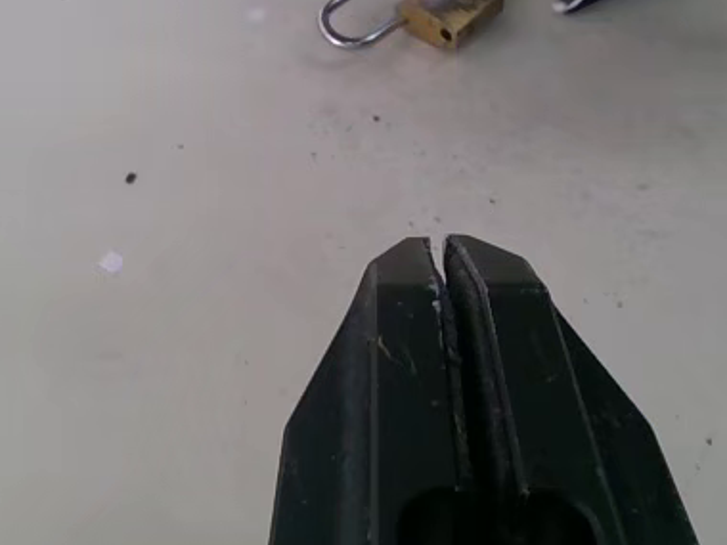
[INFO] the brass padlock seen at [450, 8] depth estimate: 214 mm
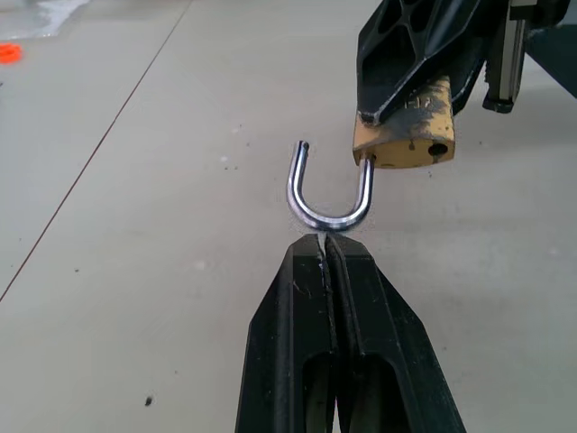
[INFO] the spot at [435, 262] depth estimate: 186 mm
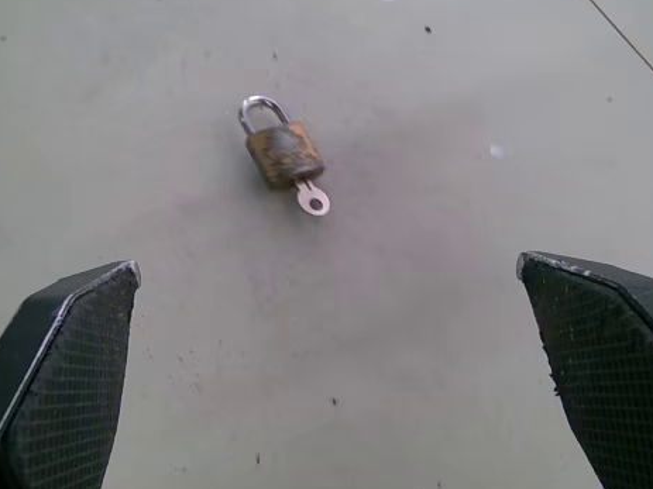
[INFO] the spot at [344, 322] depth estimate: 201 mm
